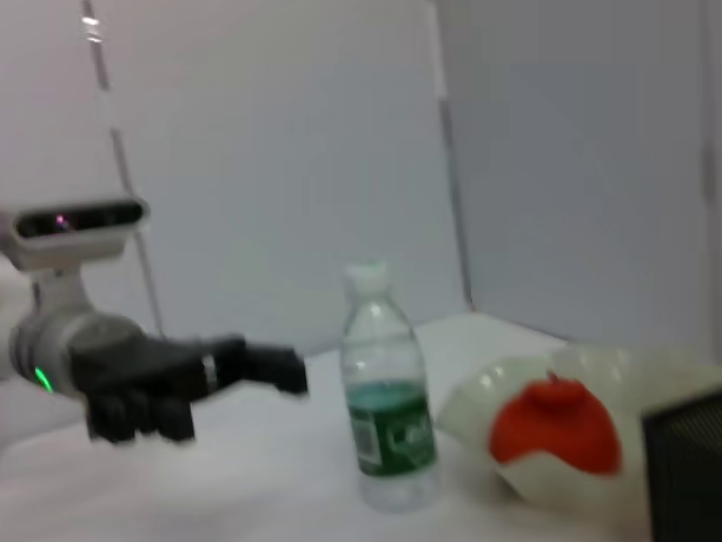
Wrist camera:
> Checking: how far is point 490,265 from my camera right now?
91.0 cm
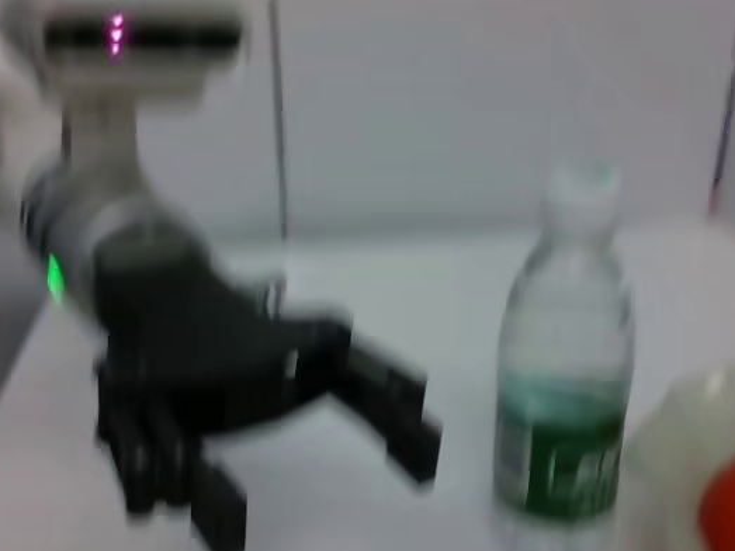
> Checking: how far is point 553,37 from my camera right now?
72.8 cm
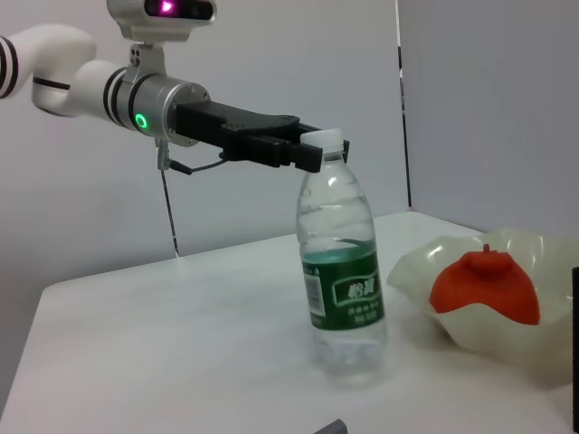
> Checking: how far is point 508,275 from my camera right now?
46.7 cm
